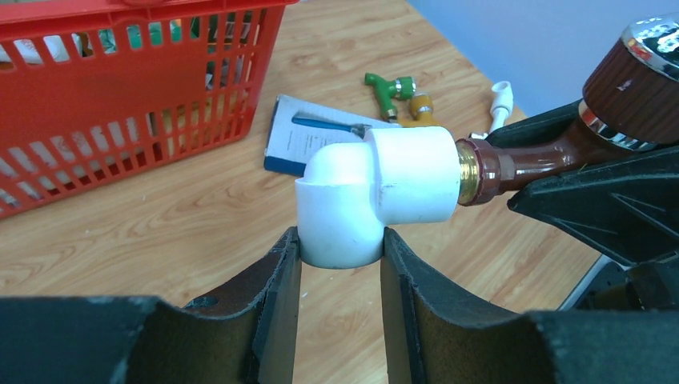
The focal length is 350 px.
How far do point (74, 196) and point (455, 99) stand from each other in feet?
2.00

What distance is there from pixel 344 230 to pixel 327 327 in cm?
29.0

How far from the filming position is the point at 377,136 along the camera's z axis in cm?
12.9

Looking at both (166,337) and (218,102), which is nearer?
(166,337)

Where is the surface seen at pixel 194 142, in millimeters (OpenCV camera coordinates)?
(-184, -64, 421)

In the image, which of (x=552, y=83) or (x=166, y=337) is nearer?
(x=166, y=337)

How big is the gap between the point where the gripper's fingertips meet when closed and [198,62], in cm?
25.1

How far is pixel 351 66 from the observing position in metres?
0.62

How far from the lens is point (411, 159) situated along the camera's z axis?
12.4 cm

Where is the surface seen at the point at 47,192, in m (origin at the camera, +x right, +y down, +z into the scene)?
(-0.303, -0.003, 0.347)

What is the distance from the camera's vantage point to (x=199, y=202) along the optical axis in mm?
415

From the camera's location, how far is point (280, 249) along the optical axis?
115 mm

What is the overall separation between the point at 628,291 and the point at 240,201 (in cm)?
50.3

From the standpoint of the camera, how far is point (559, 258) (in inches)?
20.64

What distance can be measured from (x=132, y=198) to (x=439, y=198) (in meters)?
0.39

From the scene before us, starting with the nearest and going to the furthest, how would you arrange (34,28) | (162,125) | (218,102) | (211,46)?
(34,28)
(211,46)
(162,125)
(218,102)

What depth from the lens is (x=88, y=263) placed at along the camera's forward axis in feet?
1.15

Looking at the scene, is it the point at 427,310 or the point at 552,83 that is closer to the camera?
the point at 427,310

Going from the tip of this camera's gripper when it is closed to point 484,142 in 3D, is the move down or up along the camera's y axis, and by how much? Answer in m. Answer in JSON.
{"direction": "up", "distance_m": 0.039}

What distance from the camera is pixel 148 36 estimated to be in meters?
0.26

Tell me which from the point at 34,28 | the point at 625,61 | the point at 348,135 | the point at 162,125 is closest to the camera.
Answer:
the point at 625,61

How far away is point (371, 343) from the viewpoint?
0.39 metres

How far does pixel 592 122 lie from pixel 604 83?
0.01 metres

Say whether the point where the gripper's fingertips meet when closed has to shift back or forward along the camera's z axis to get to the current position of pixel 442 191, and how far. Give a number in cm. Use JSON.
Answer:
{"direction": "back", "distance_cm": 2.4}

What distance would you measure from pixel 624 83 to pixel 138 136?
0.39 m

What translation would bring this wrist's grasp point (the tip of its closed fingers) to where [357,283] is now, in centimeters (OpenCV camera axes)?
(1.6, 8.9, 26.8)

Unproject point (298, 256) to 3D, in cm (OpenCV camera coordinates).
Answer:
(-1.7, 2.2, 12.2)
